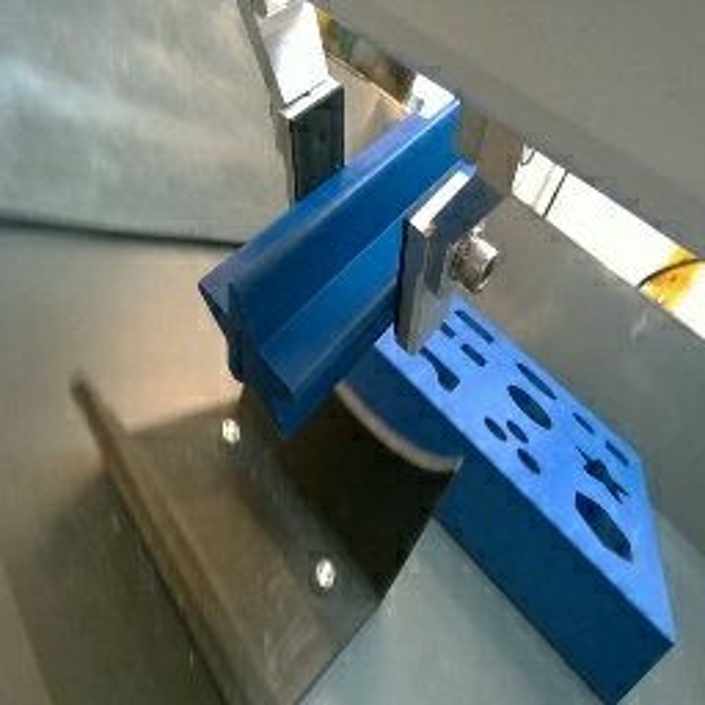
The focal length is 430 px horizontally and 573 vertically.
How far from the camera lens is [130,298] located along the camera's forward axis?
0.283m

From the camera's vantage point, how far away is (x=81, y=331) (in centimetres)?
24.1

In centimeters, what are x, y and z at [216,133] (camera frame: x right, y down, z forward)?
(-12.1, -15.4, 40.1)

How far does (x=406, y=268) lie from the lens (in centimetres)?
11.2

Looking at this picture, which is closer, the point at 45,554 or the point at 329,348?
the point at 329,348

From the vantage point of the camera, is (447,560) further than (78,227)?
No

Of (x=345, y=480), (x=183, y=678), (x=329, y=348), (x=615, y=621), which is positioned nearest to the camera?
(x=329, y=348)

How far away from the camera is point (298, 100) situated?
13.0cm

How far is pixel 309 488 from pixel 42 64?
0.281 m

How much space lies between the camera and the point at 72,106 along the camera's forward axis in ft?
0.990

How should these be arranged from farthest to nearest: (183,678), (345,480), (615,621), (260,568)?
(615,621), (345,480), (260,568), (183,678)

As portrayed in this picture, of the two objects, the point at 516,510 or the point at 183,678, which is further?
the point at 516,510

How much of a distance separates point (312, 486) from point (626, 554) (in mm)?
210

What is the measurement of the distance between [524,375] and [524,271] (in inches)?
7.11

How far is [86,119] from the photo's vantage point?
30.8cm

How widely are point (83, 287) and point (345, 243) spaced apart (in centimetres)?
21.4

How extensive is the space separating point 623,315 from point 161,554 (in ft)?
1.810

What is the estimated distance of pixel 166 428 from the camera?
0.217m

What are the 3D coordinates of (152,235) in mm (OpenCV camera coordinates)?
(-154, -70, 342)

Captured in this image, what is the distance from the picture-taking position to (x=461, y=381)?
32.3 cm

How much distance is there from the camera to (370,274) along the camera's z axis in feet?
0.429

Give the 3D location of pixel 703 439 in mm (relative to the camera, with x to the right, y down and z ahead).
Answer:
(397, 72, 470)

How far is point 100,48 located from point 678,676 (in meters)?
0.543
